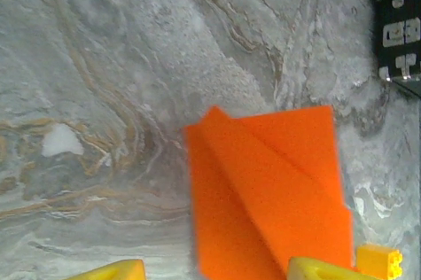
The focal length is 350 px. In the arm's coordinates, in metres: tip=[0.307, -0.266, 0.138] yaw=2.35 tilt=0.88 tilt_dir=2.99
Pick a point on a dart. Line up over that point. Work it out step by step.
Dart: at (263, 217)
Where the gripper would land: (53, 220)
Offset right in the image: about 0.101 m
Offset up in the image: about -0.003 m
Image right, in the arm's axes = (cos(yaw), sin(yaw)) = (cos(2.35), sin(2.35)) = (-0.703, 0.711)
Image up, in the arm's axes = (-sin(yaw), cos(yaw)) = (-0.711, -0.703)
Move = offset right * image right + offset up * image up = 0.101 * (-0.703, 0.711) + (-0.003) * (-0.711, -0.703) = (-0.069, 0.074) m
Goal = tip + move = (0.307, -0.266) + (-0.069, 0.074) = (0.238, -0.192) m
Length of the move = sqrt((-0.069)^2 + 0.074^2) = 0.101 m
Lined up already (within 0.02 m)? 0.101 >= 0.02, so no
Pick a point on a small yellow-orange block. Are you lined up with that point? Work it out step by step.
Small yellow-orange block: at (378, 261)
Where the gripper would land: (53, 220)
Offset right in the image: about 0.355 m
Offset up in the image: about -0.088 m
Image right, in the arm's axes = (cos(yaw), sin(yaw)) = (cos(2.35), sin(2.35)) = (-0.703, 0.711)
Image up, in the arm's axes = (-sin(yaw), cos(yaw)) = (-0.711, -0.703)
Move = offset right * image right + offset up * image up = 0.355 * (-0.703, 0.711) + (-0.088) * (-0.711, -0.703) = (-0.187, 0.314) m
Goal = tip + move = (0.307, -0.266) + (-0.187, 0.314) = (0.120, 0.048) m
Length of the move = sqrt((-0.187)^2 + 0.314^2) = 0.365 m
Lined up (within 0.02 m)? 0.365 >= 0.02, so no
